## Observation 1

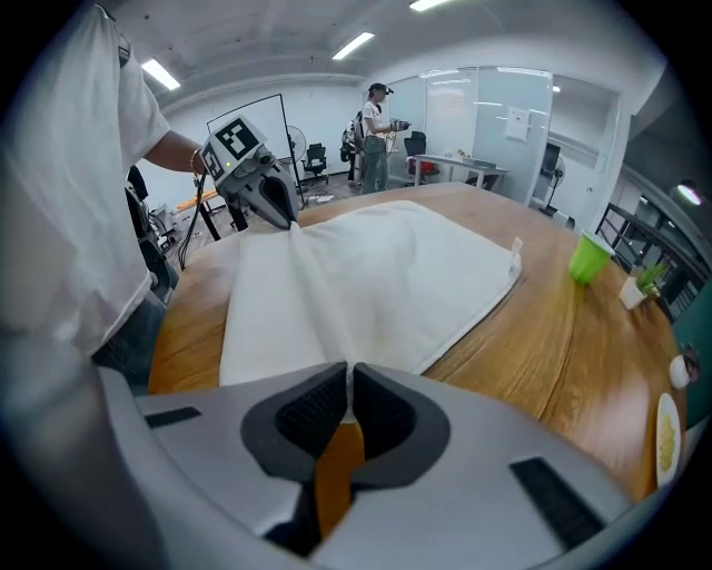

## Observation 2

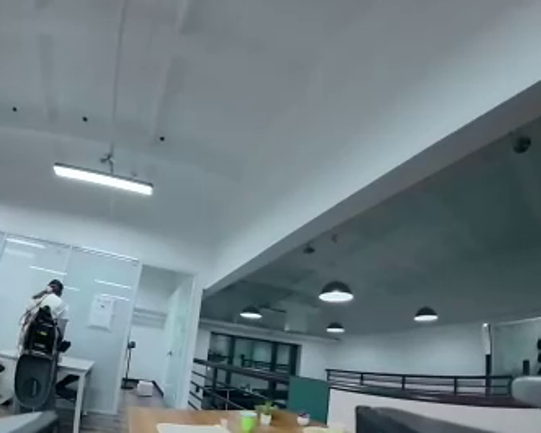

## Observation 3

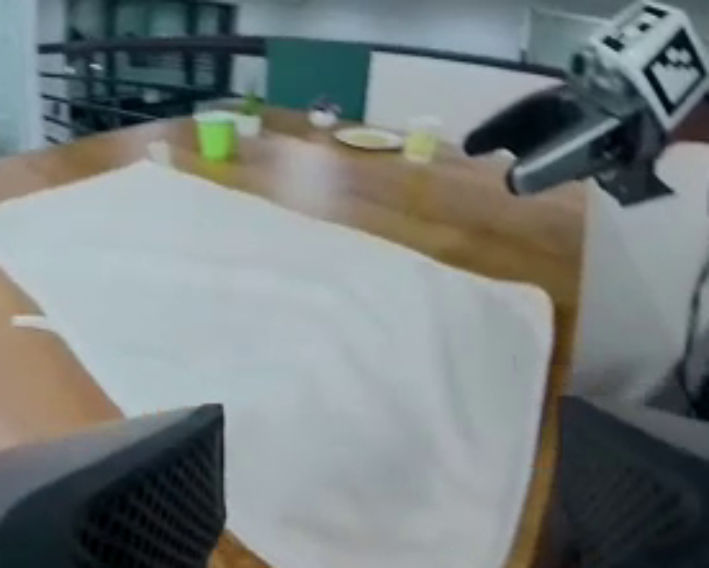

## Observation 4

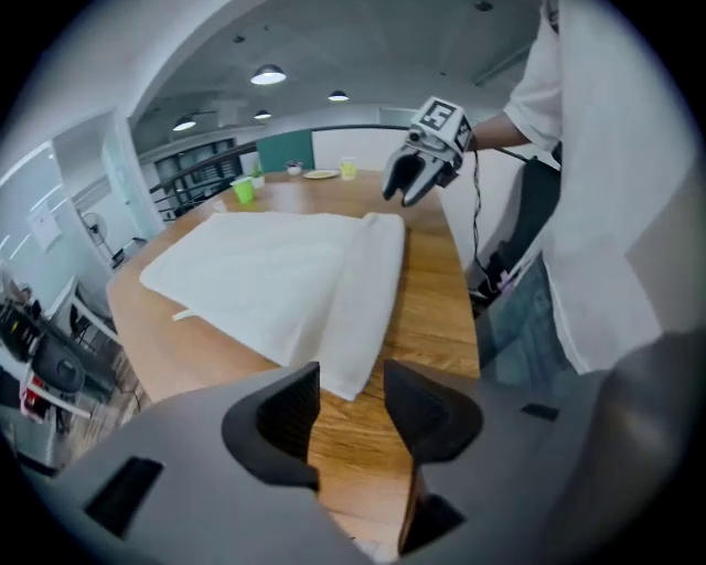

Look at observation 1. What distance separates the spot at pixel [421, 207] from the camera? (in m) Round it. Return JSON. {"answer_m": 0.35}
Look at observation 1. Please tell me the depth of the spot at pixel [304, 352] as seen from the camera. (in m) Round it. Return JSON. {"answer_m": 0.13}
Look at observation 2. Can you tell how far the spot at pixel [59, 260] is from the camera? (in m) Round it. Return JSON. {"answer_m": 2.87}
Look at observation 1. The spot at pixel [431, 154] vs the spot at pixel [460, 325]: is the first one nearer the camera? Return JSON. {"answer": false}
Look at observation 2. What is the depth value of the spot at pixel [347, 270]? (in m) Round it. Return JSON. {"answer_m": 5.55}
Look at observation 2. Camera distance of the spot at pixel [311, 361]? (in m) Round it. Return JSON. {"answer_m": 6.32}
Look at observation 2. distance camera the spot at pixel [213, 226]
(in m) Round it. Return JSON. {"answer_m": 4.53}
